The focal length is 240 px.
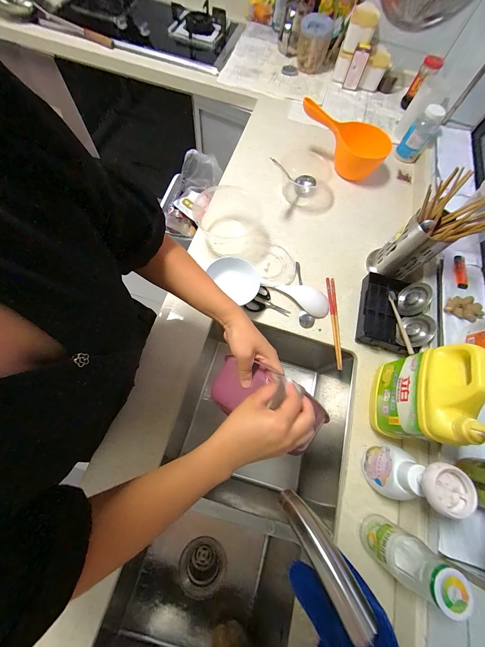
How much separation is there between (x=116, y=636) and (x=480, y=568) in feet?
2.283

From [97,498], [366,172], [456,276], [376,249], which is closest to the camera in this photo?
[97,498]

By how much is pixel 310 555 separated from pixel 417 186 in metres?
1.003

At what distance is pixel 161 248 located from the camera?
0.344 metres

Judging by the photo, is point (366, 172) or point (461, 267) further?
point (366, 172)

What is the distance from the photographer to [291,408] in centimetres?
29.0

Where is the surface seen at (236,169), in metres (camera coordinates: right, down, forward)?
(-0.020, -0.489, 0.771)

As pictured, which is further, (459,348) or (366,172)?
(366,172)

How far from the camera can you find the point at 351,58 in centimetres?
90.9

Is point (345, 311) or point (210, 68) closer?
point (345, 311)

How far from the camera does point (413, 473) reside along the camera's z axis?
387 millimetres

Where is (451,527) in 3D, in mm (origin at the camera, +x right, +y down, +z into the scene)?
(335, 327, 389)

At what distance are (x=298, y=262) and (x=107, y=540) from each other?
2.058 ft

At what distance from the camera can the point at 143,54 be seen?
0.938 meters

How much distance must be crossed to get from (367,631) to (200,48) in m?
1.598

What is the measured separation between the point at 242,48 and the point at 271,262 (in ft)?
3.489

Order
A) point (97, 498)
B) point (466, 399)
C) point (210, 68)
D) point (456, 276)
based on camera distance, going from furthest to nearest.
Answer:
point (210, 68), point (456, 276), point (466, 399), point (97, 498)

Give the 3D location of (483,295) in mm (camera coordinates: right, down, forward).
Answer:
(544, -63, 548)

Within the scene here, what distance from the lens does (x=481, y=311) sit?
533 mm

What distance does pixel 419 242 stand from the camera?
52.9 centimetres

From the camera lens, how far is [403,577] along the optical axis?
35.1 cm

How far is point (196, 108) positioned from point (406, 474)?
4.496ft

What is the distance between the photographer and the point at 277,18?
1.100m
